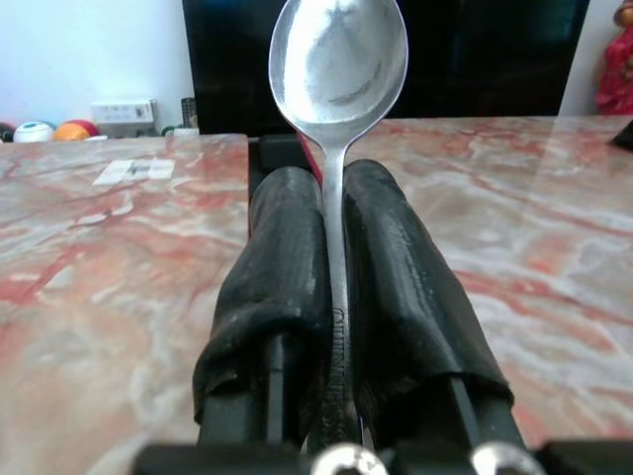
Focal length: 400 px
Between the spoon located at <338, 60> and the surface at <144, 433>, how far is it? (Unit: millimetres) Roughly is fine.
Around 168 mm.
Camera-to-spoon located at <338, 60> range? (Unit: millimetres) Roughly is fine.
Around 113 mm.
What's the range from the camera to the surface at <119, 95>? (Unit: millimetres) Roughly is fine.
Around 926 mm.
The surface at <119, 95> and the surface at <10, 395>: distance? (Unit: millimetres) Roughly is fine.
Around 900 mm.
